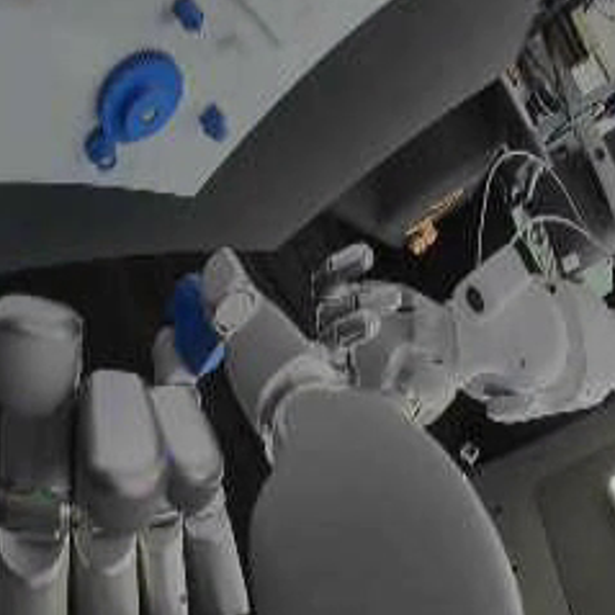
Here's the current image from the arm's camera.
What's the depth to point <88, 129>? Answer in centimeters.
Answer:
20.5
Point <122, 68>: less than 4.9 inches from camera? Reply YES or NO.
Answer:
NO
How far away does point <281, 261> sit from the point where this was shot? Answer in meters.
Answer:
1.677
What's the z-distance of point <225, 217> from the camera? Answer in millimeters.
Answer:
504
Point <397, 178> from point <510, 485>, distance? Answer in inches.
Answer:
84.0
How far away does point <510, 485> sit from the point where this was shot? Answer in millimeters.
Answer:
2369
